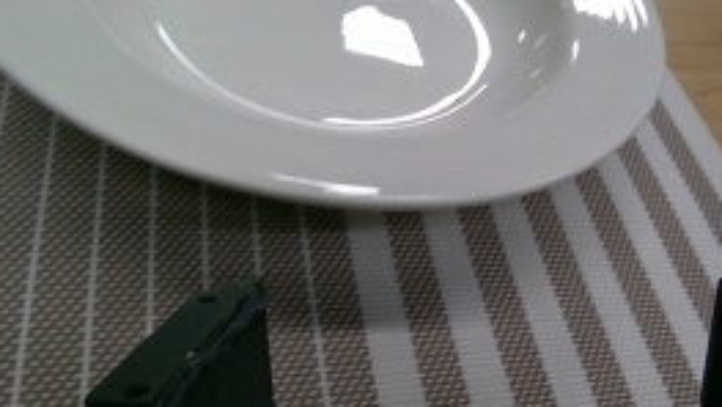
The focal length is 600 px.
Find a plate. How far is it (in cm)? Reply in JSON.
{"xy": [382, 81], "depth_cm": 20.1}
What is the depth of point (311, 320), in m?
0.151
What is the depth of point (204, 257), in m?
0.153
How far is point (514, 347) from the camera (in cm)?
16.1
